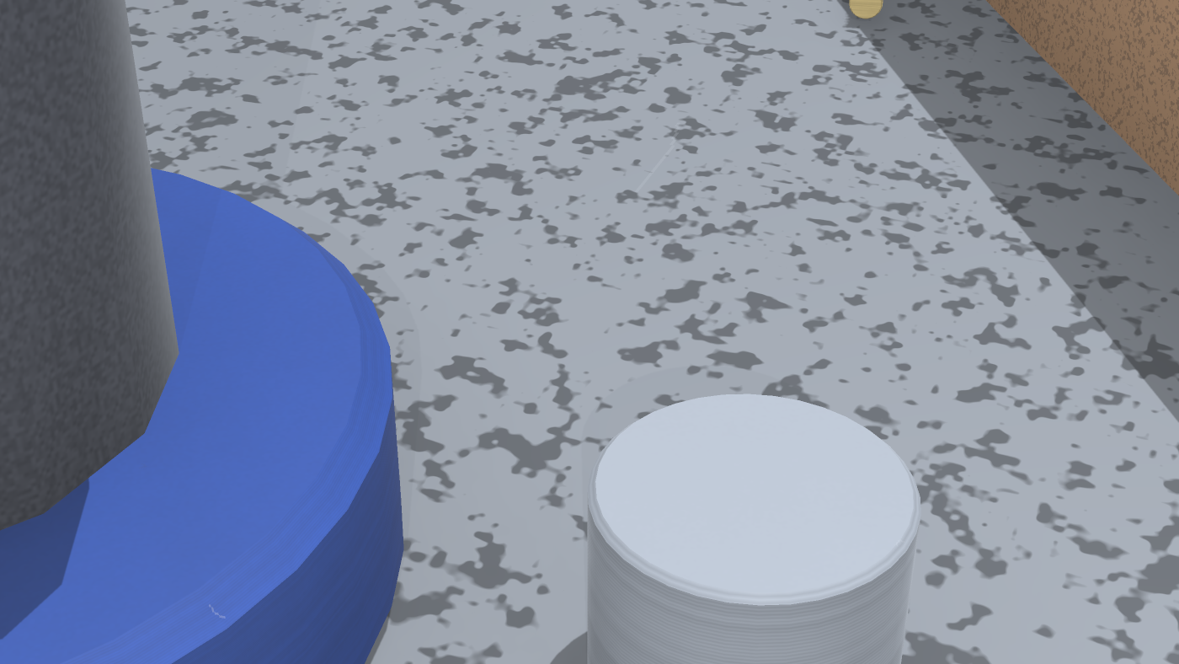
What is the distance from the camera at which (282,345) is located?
0.245 m

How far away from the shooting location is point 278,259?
0.865 ft

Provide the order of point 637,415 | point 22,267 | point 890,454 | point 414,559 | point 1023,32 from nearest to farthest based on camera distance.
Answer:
point 22,267, point 890,454, point 414,559, point 637,415, point 1023,32

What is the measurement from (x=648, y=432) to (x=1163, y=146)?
0.175 meters

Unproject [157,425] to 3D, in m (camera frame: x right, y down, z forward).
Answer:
(-0.056, 0.012, 0.229)

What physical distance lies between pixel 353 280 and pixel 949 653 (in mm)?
102

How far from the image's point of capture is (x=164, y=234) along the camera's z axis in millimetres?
270

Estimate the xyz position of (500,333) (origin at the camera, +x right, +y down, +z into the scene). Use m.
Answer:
(-0.016, 0.000, 0.310)

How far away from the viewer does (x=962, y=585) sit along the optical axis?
0.839ft

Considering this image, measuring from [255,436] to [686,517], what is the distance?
0.187 ft

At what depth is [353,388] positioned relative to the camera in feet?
0.774

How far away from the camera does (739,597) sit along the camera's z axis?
0.663 ft

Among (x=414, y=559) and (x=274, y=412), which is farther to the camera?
(x=414, y=559)

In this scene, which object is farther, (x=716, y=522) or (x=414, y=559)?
(x=414, y=559)

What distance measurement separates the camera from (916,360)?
11.95 inches

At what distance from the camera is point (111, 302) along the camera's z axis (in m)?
0.215

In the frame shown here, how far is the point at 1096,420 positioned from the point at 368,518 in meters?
0.127

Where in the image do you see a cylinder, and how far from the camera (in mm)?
[749,538], 210 mm
